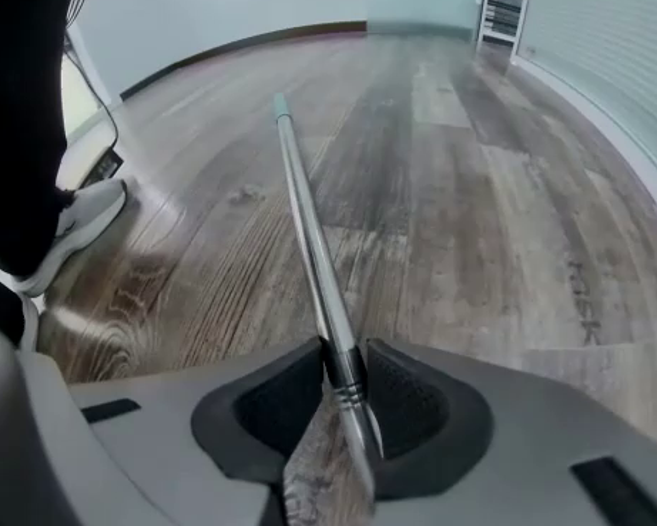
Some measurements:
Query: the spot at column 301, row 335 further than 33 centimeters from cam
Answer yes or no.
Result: no
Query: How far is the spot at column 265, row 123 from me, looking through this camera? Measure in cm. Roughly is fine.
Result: approximately 31 centimeters
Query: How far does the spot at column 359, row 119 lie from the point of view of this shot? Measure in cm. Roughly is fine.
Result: approximately 27 centimeters
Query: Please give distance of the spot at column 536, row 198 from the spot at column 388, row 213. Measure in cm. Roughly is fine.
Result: approximately 16 centimeters
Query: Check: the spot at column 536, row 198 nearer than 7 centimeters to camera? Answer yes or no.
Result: no
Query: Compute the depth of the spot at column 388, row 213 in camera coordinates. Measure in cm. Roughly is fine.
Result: approximately 18 centimeters
